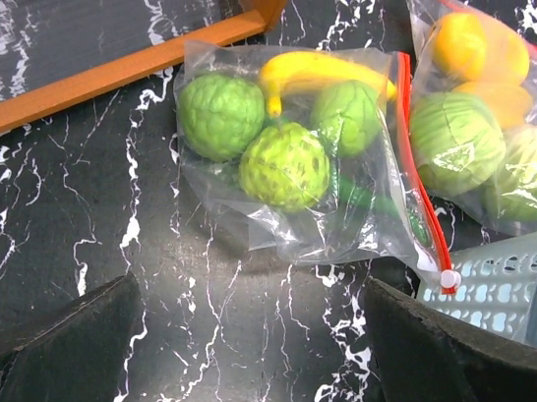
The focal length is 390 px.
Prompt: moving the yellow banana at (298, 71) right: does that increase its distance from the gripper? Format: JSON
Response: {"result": true}

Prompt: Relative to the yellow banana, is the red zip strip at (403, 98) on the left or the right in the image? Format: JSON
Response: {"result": "right"}

